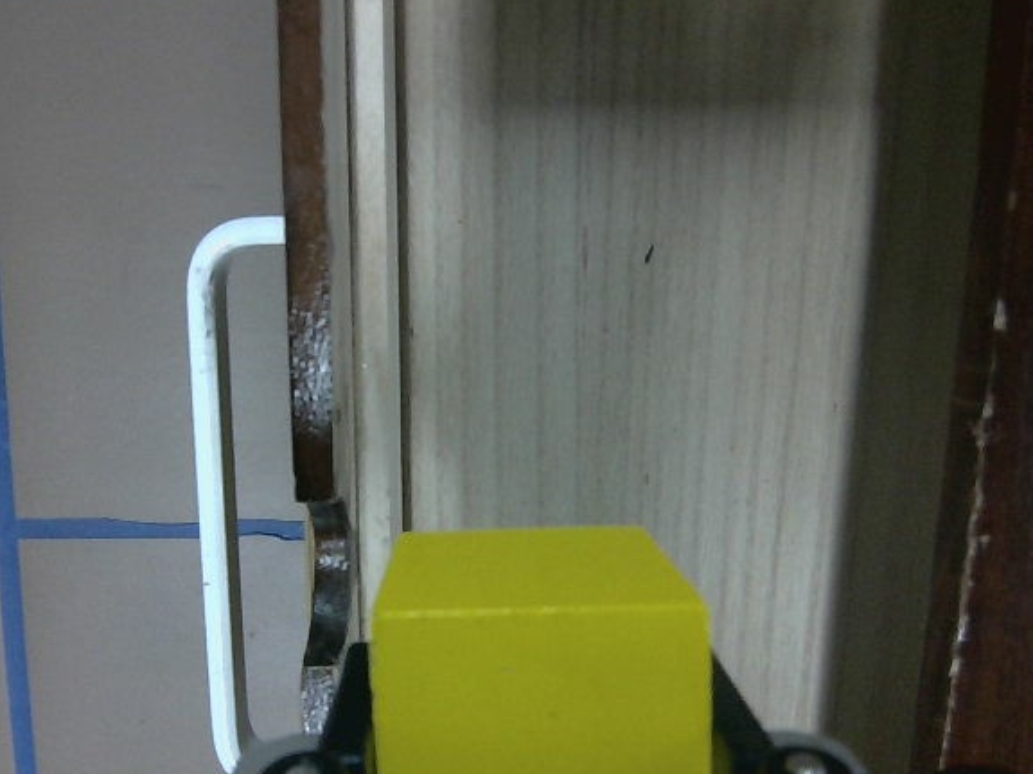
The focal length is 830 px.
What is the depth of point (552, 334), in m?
0.253
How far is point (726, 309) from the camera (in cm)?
25.3
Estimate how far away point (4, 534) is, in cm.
38.2
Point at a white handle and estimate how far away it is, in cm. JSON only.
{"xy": [232, 731], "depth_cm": 24.0}
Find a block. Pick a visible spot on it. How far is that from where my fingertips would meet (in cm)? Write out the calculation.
Where the fingertips would meet: pixel (527, 688), depth ≈ 16.0 cm
Block: pixel (539, 656), depth ≈ 11.9 cm
Ahead = object depth − fingertip depth = 11.9 − 16.0 = -4.1 cm
Right of the fingertips ≈ -0.1 cm
Down from the fingertips ≈ -1.9 cm
Distance = √(ahead² + right² + down²) = √((-4.1)² + (-0.1)² + (-1.9)²) = 4.5 cm
